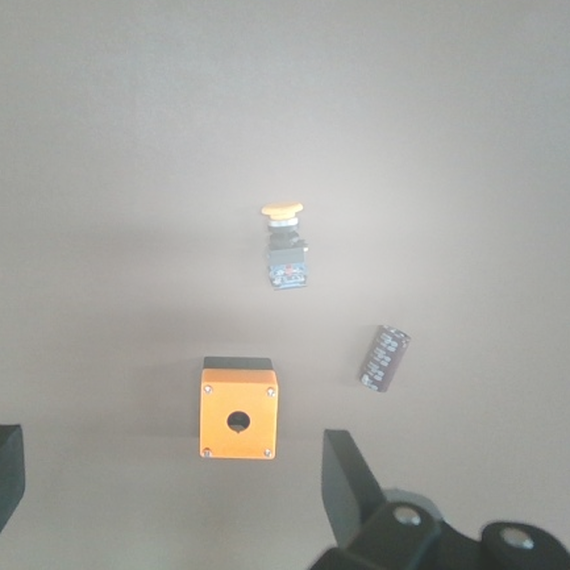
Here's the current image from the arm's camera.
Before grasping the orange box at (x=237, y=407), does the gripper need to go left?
No
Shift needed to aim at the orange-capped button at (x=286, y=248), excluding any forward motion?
84 mm right; 30 mm up
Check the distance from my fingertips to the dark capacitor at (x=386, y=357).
388 mm
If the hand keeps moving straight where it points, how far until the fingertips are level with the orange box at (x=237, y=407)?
300 mm
